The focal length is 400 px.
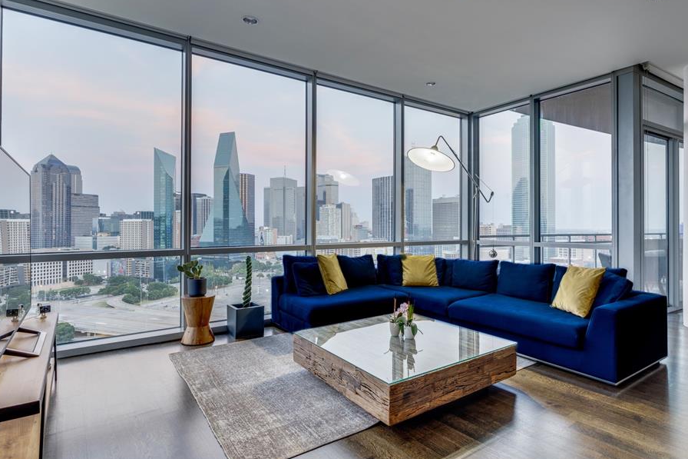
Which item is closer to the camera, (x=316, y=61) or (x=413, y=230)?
(x=316, y=61)

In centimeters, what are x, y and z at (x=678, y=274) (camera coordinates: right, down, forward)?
(428, 58, 496)

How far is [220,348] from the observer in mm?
3710

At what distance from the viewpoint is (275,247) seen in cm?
470

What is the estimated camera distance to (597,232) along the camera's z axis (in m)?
4.80

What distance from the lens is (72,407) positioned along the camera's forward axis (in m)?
2.60

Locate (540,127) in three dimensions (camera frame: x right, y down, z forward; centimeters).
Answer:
(272, -141, 543)

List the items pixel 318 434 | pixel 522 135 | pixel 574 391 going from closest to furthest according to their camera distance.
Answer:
pixel 318 434 < pixel 574 391 < pixel 522 135

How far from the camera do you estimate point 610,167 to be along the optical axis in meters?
4.69

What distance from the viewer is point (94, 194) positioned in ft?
12.3

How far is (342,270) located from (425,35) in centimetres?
258

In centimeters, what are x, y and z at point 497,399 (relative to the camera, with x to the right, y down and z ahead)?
(102, 112, 263)

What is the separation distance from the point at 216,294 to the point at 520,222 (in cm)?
420

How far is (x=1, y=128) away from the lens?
3.36 m

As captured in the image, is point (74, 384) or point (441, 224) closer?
point (74, 384)

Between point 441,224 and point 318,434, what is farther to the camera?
point 441,224

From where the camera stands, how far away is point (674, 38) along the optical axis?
144 inches

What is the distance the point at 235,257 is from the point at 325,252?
113cm

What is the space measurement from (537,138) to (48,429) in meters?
5.82

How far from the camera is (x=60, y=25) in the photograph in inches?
144

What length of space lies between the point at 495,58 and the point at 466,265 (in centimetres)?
231

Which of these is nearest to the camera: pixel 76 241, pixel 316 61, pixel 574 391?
pixel 574 391

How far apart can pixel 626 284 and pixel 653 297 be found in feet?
0.74
